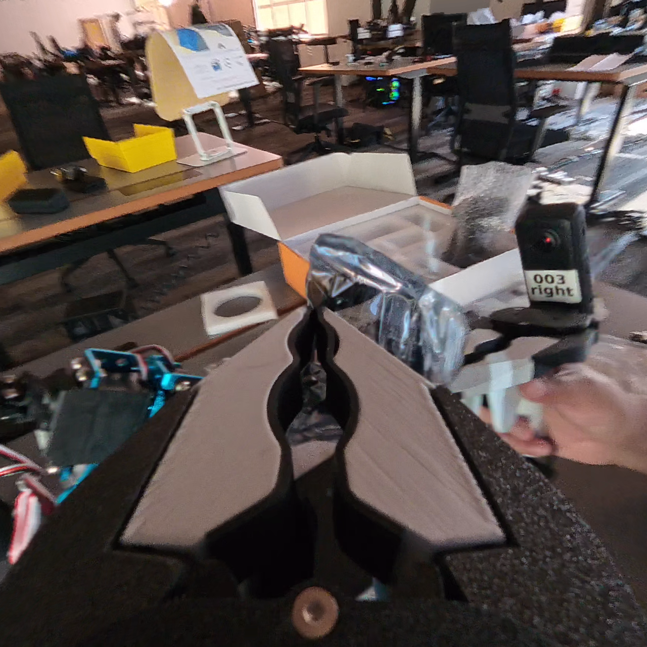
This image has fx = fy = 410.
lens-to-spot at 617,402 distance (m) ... 0.313
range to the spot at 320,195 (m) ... 1.062
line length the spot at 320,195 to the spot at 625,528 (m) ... 0.909
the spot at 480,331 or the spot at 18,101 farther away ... spot at 18,101
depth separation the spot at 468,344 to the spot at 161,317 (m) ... 0.455
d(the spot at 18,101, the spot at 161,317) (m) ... 2.331
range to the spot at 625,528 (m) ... 0.371
